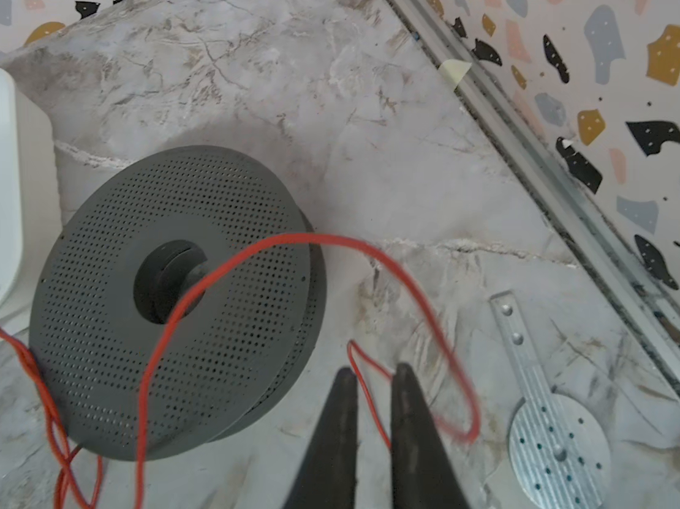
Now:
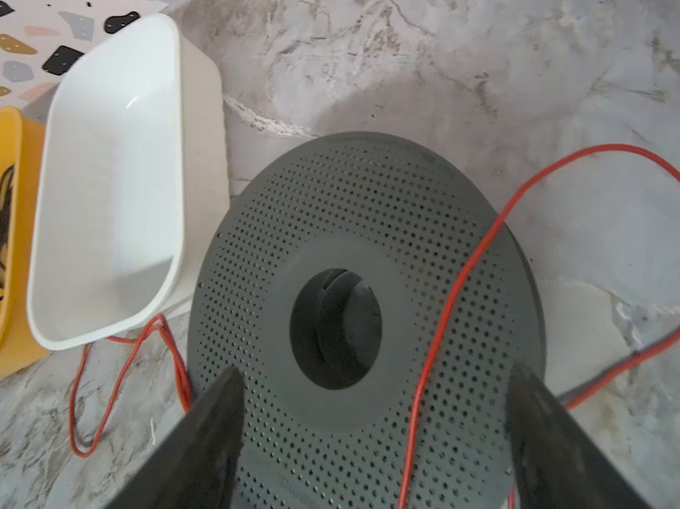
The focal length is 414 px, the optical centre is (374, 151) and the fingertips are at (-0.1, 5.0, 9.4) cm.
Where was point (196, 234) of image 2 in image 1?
[35, 248]
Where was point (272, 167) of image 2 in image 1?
[116, 179]
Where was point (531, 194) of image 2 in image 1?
[314, 186]
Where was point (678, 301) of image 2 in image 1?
[397, 235]
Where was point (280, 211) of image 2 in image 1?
[124, 209]
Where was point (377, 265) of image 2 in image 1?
[204, 231]
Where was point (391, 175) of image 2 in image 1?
[217, 171]
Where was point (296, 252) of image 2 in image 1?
[138, 235]
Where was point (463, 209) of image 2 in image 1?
[269, 186]
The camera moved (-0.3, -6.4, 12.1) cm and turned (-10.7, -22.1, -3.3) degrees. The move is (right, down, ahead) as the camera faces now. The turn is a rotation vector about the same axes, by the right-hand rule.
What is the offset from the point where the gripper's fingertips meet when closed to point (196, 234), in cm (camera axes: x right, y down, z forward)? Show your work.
Match in image 1: (35, 248)
Lens distortion: small
With the camera's turn undone = (35, 248) rotated by (10.7, 22.1, 3.3) degrees = (248, 146)
Parallax in y = 146 - 234 = -88 px
Pixels from centre = 146 - 151 = -5 px
Depth = (focal length × move down - pixels from centre × move ahead) / parallax = (414 × (-6.4) - (-5) × 12.1) / (-88) = (-2649.6 - (-60.5)) / (-88) = -2589.1 / (-88) = 29.4 cm
Right of the camera ≈ -12.6 cm
Down from the camera ≈ 5.5 cm
Offset = (right, down, depth) - fingertips = (-12.6, 5.5, 29.4) - (-0.1, 5.0, 9.4) = (-12.5, 0.5, 20.0) cm
If I closed now, would that point be between the fingertips? no
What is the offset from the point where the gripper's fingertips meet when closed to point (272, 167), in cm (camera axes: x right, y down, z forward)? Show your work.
Match in image 1: (116, 179)
Lens distortion: small
With the camera's turn undone = (116, 179) rotated by (10.7, 22.1, 3.3) degrees = (303, 93)
Parallax in y = 93 - 167 = -74 px
Pixels from centre = 93 - 151 = -58 px
Depth = (focal length × move down - pixels from centre × move ahead) / parallax = (414 × (-6.4) - (-58) × 12.1) / (-74) = (-2649.6 - (-701.8)) / (-74) = -1947.8 / (-74) = 26.3 cm
Right of the camera = (x - centre x) × depth / focal length = (272 - 374) × 26.3 / 414 = -6.5 cm
Down from the camera = (y - centre y) × depth / focal length = (167 - 151) × 26.3 / 414 = 1.0 cm
Offset = (right, down, depth) - fingertips = (-6.5, 1.0, 26.3) - (-0.1, 5.0, 9.4) = (-6.4, -4.0, 16.9) cm
If I closed now, would that point be between the fingertips? no
